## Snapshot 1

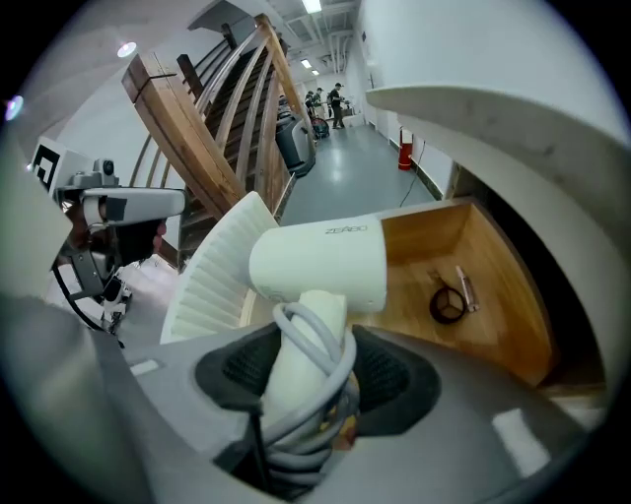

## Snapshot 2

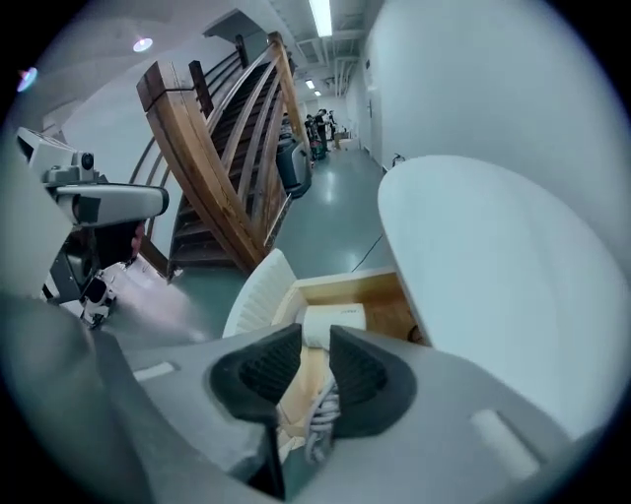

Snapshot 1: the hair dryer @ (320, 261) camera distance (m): 0.094
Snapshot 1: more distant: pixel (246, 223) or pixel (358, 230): pixel (246, 223)
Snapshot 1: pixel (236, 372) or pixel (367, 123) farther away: pixel (367, 123)
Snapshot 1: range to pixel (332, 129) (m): 3.554
